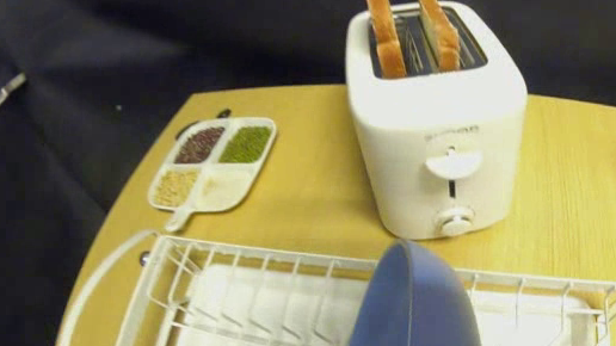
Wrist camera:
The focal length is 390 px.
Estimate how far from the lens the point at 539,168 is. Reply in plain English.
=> 359 millimeters.
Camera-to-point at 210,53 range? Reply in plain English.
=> It's about 598 millimeters away.
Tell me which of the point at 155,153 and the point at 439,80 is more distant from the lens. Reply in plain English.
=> The point at 155,153 is further.
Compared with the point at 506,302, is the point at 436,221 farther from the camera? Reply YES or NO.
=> YES
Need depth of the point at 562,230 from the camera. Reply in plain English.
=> 299 millimeters.
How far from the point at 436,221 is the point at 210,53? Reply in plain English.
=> Roughly 482 millimeters.
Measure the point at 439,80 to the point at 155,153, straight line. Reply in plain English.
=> Close to 425 millimeters.
